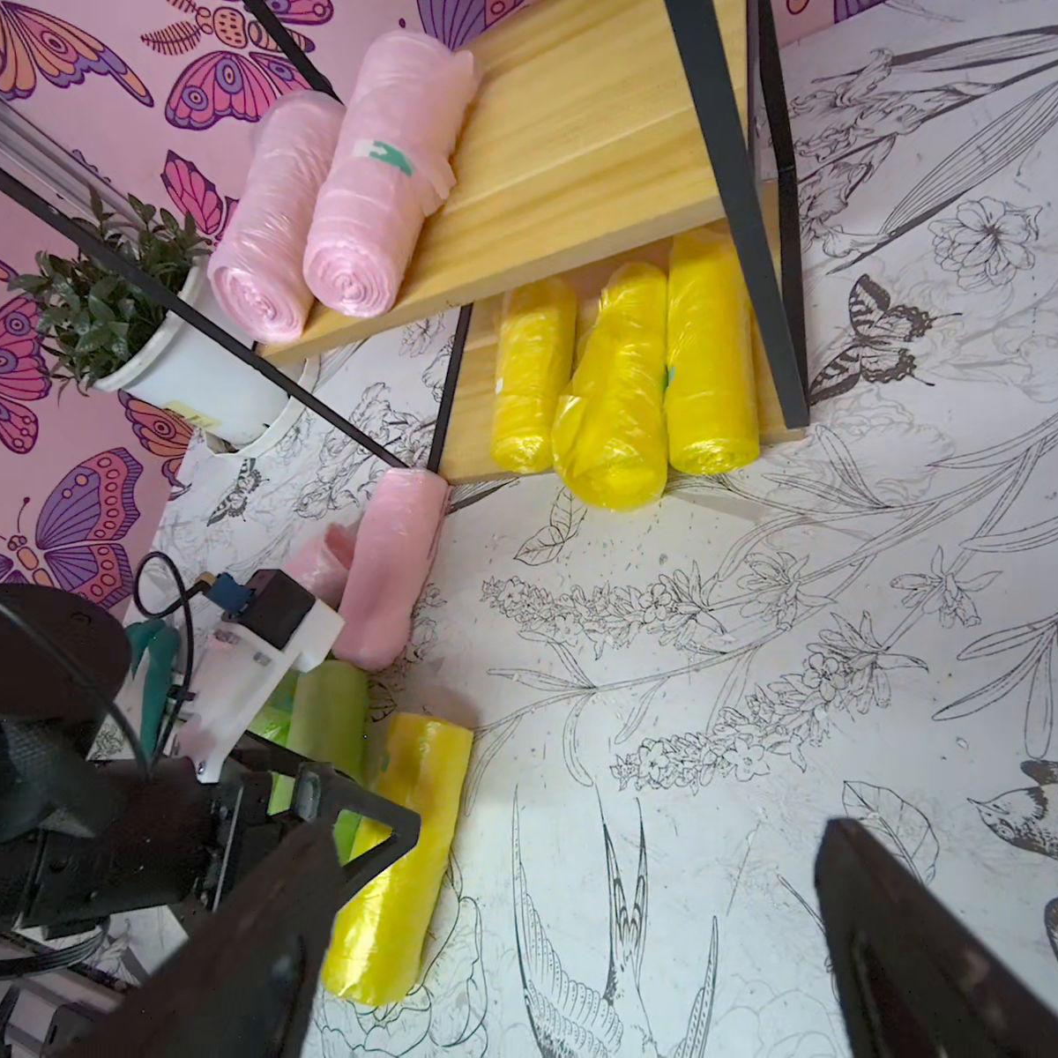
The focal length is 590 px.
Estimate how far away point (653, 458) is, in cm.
34.6
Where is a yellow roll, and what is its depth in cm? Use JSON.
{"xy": [374, 953], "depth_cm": 31.9}
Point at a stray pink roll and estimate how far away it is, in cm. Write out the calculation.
Position in the image: (409, 497)
Opposite edges: (353, 558), (425, 579)
Span in the image = √((425 − 353)² + (579 − 558)²) = 75 px
Real span ≈ 5.5 cm
Depth = focal length × real span ÷ span in the image = 590 × 5.5 ÷ 75 = 43.3 cm
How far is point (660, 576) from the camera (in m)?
0.371
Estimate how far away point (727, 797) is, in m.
0.306
